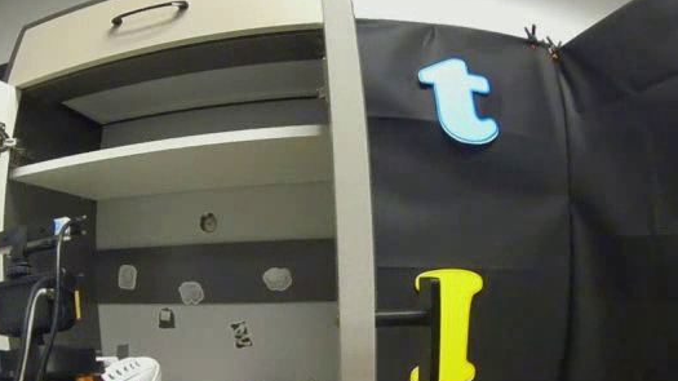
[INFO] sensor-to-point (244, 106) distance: 0.777m
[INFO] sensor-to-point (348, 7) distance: 0.208m
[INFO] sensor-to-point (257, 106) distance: 0.777m
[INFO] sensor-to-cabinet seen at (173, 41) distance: 0.491m
